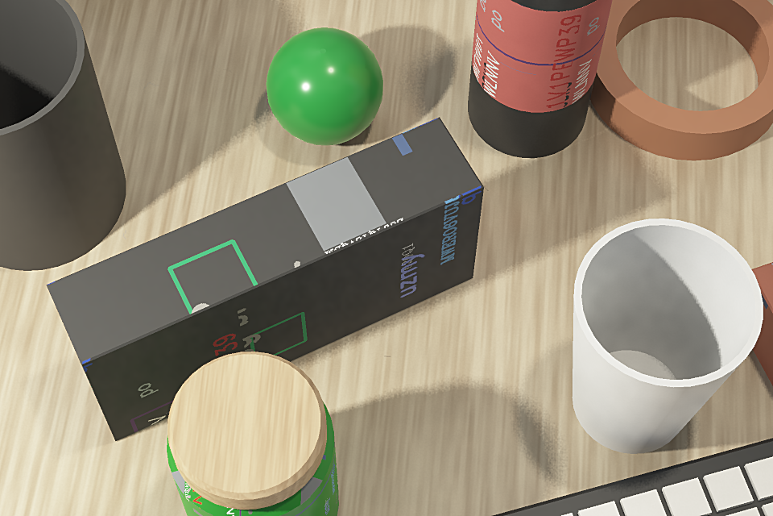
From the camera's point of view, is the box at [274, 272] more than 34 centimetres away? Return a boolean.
True
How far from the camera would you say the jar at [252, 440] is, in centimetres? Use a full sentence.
Relative to the camera, the jar at [252, 440] sits at a depth of 53.6 centimetres.
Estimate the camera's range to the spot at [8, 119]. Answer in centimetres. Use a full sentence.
Measured from the camera, the spot at [8, 119] is 70.8 centimetres away.
